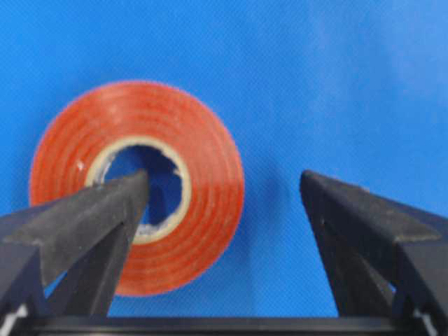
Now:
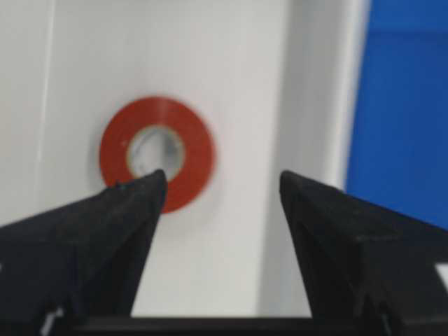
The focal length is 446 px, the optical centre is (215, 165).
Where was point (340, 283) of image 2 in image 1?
on the gripper
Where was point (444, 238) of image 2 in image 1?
on the gripper
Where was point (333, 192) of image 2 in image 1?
on the gripper
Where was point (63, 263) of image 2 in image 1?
on the gripper
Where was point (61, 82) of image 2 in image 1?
out of view
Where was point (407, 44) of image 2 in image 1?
out of view
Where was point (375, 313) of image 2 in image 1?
on the gripper
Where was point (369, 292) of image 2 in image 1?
on the gripper
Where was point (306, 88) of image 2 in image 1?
out of view
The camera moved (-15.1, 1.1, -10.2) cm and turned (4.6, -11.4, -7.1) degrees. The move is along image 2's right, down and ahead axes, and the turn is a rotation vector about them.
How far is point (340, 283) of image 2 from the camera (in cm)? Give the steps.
Match in image 1: it moves with the camera, so can't triangulate
Estimated depth ≈ 12.6 cm
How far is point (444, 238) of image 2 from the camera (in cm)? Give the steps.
Match in image 1: it moves with the camera, so can't triangulate
Estimated depth ≈ 9.3 cm
